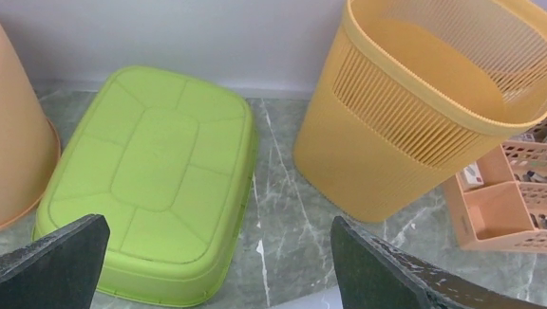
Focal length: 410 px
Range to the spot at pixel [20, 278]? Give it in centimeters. about 8.4 centimeters
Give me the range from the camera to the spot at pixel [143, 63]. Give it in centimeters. about 68.6 centimeters
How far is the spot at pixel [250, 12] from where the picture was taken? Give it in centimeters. about 63.0 centimeters
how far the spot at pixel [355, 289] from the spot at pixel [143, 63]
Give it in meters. about 0.647 meters
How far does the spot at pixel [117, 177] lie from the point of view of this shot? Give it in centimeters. about 52.4 centimeters
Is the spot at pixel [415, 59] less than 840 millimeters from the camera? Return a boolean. true
